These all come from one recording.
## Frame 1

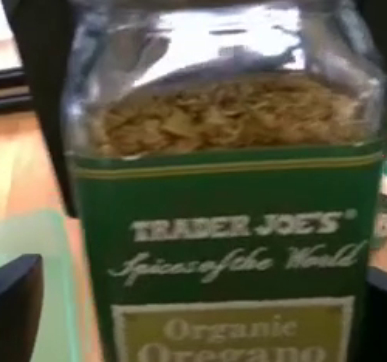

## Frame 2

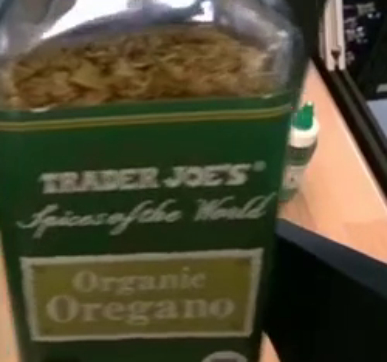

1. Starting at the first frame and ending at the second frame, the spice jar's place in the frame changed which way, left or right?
left
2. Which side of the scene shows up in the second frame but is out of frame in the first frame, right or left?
right
